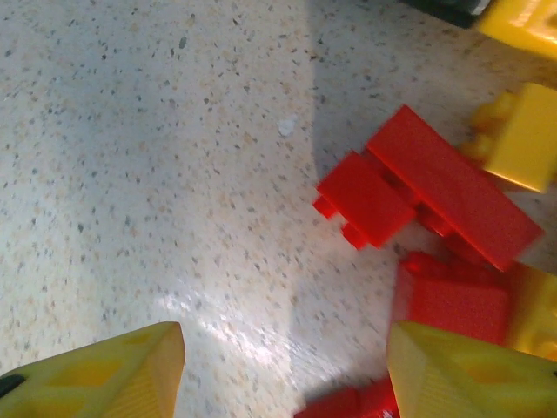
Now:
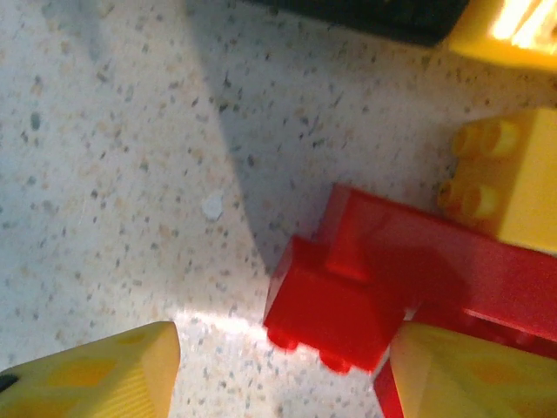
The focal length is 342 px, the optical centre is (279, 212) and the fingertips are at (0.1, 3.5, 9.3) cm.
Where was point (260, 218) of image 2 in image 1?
[318, 142]
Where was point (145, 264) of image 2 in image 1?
[226, 158]
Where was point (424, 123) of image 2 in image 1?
[456, 97]
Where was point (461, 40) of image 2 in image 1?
[488, 24]
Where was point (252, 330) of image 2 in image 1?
[291, 228]
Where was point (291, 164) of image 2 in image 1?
[351, 107]
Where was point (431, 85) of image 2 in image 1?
[467, 71]
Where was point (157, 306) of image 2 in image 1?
[226, 192]
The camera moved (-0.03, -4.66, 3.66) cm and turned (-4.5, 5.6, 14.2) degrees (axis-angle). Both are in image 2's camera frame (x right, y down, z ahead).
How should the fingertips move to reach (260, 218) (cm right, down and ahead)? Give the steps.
In image 1: (318, 142)
Lens distortion: small
With the camera's turn undone = (318, 142) rotated by (4.5, -5.6, -14.2) degrees = (263, 111)
Shift in y = 111 - 218 = -107 px
Pixels from centre = 111 - 212 = -101 px
Depth = (focal length × move down - pixels from centre × move ahead) / shift = (342 × (-4.66) - (-101) × 3.66) / (-107) = (-1593.72 - (-369.66)) / (-107) = -1224.06 / (-107) = 11.4 cm
Right of the camera = (x - centre x) × depth / focal length = (260 - 279) × 11.4 / 342 = -0.6 cm
Down from the camera = (y - centre y) × depth / focal length = (218 - 212) × 11.4 / 342 = 0.2 cm
Offset = (right, down, depth) - fingertips = (-0.6, 0.2, 11.4) - (0.1, 3.5, 9.3) = (-0.7, -3.3, 2.1) cm
Between the fingers? no
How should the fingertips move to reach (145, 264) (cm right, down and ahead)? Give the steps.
In image 1: (226, 158)
Lens distortion: small
With the camera's turn undone = (226, 158) rotated by (4.5, -5.6, -14.2) degrees = (175, 148)
Shift in y = 148 - 264 = -116 px
Pixels from centre = 148 - 212 = -64 px
Depth = (focal length × move down - pixels from centre × move ahead) / shift = (342 × (-4.66) - (-64) × 3.66) / (-116) = (-1593.72 - (-234.24)) / (-116) = -1359.48 / (-116) = 11.7 cm
Right of the camera = (x - centre x) × depth / focal length = (145 - 279) × 11.7 / 342 = -4.6 cm
Down from the camera = (y - centre y) × depth / focal length = (264 - 212) × 11.7 / 342 = 1.8 cm
Offset = (right, down, depth) - fingertips = (-4.6, 1.8, 11.7) - (0.1, 3.5, 9.3) = (-4.7, -1.7, 2.4) cm
Between the fingers? no
